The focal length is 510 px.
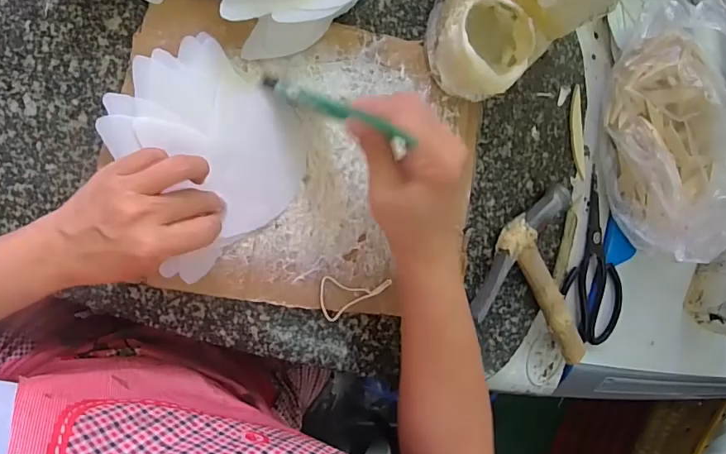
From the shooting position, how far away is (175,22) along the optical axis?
0.317m

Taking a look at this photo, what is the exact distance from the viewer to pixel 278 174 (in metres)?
0.356

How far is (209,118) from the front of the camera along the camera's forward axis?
330 millimetres

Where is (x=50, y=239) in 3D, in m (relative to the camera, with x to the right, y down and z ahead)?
(-0.184, 0.012, 0.263)

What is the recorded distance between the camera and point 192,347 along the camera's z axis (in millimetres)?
419

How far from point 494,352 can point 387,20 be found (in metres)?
0.310

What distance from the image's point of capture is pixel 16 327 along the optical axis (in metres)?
0.380

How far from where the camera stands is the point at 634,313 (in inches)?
22.01

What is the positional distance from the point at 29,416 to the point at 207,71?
250 millimetres

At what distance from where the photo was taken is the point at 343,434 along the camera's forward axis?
803 millimetres

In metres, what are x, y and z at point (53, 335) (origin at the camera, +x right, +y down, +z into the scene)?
(-0.256, 0.102, 0.372)

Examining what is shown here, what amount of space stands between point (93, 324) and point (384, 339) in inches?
9.78

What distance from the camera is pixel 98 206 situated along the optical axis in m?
0.261

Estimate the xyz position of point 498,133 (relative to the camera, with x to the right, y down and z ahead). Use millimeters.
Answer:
(124, -78, 441)

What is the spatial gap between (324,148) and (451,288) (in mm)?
138

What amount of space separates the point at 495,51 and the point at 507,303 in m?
0.223

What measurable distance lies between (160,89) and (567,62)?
0.387 m

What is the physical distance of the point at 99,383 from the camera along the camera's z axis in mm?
269
